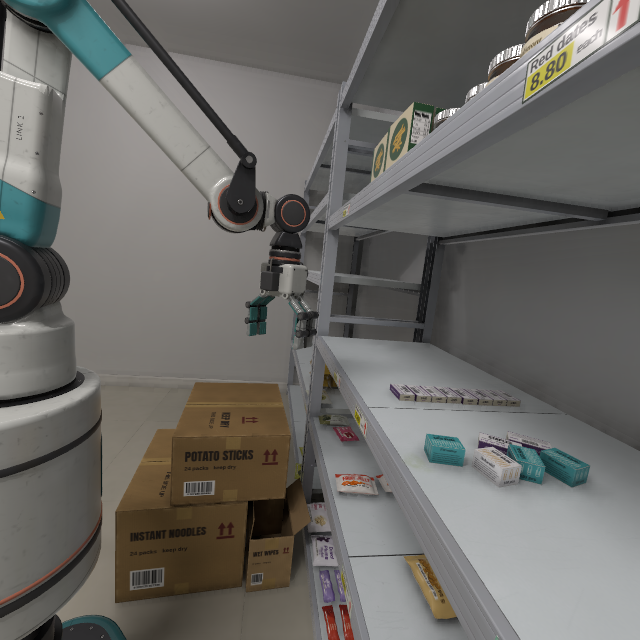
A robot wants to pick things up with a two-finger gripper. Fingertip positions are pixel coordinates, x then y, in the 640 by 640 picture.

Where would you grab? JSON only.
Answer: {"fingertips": [[425, 460], [466, 455]]}

